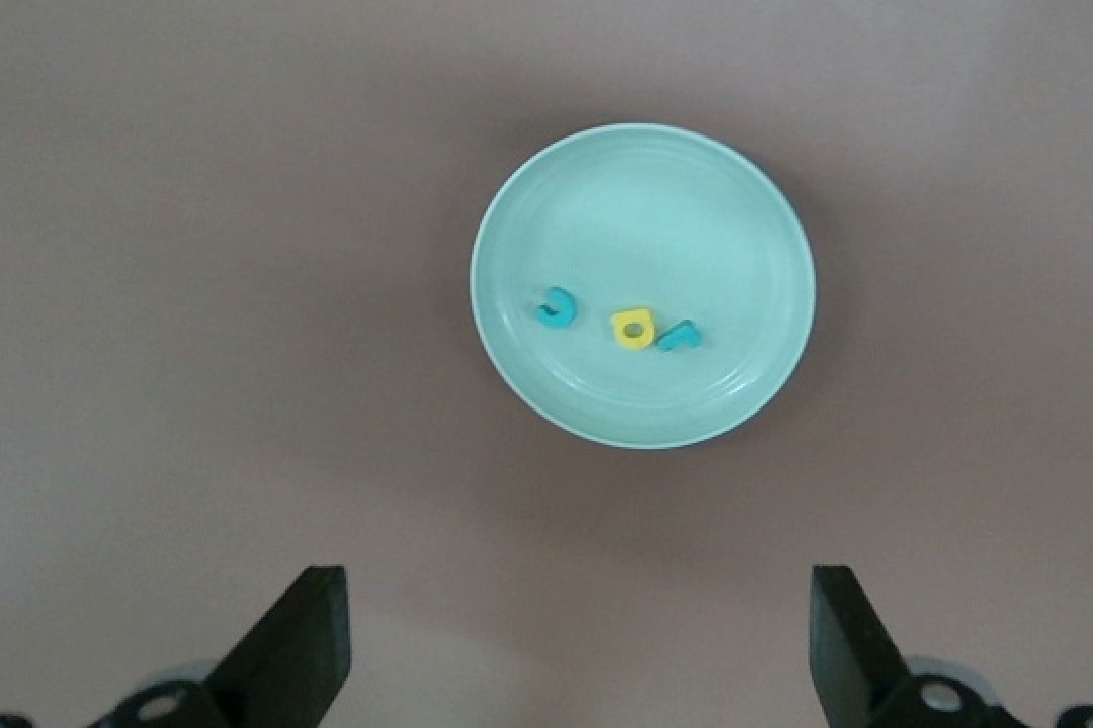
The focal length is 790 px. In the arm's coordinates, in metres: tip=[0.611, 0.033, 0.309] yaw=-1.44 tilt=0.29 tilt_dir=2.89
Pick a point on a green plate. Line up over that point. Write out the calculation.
Green plate: at (650, 217)
Where the gripper would land: (672, 206)
Error right in the image ≈ -0.012 m
Error up in the image ≈ -0.006 m
Image right, in the arm's axes = (cos(yaw), sin(yaw)) = (cos(-1.44), sin(-1.44)) = (0.130, -0.991)
Image up, in the arm's axes = (-sin(yaw), cos(yaw)) = (0.991, 0.130)
Move = error right × image right + error up × image up = -0.012 × (0.130, -0.991) + (-0.006) × (0.991, 0.130) = (-0.008, 0.011) m
Goal = tip + move = (0.611, 0.033) + (-0.008, 0.011) = (0.603, 0.044) m
Distance to move = √((-0.008)² + 0.011²) = 0.014 m
Lined up to begin with (within 0.02 m)? 0.014 < 0.02, so yes
